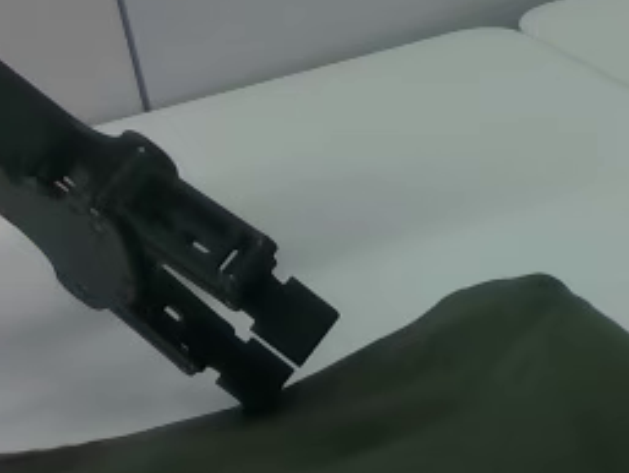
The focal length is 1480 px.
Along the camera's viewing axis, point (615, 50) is 76.3 centimeters out.
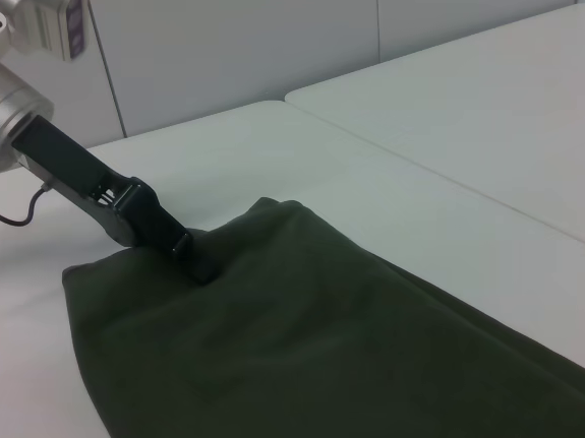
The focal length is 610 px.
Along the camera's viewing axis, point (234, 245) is 48.7 centimeters out.
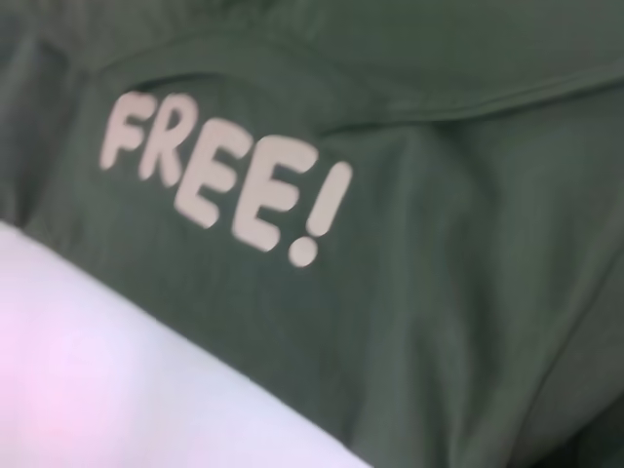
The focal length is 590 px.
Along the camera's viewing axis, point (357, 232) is 25.9 centimeters out.
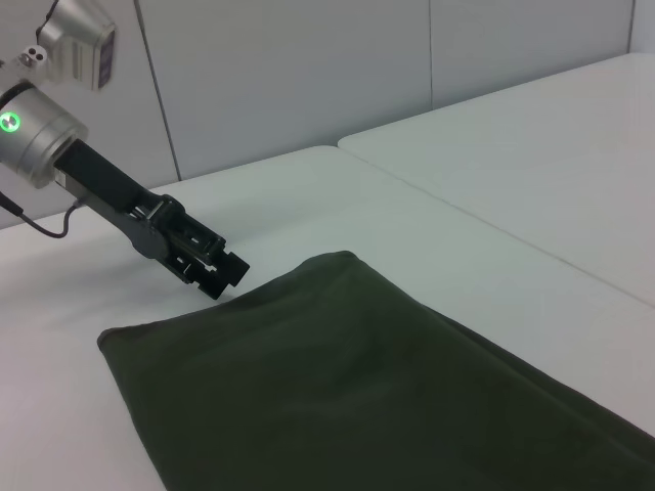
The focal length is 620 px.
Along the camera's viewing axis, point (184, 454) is 35.9 centimeters out.
